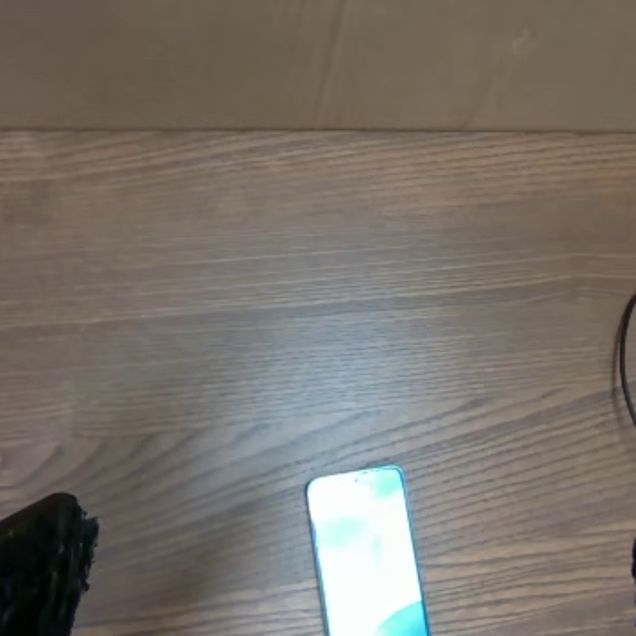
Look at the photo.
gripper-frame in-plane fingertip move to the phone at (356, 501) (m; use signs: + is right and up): -0.01, -0.24
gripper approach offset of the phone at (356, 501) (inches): 11
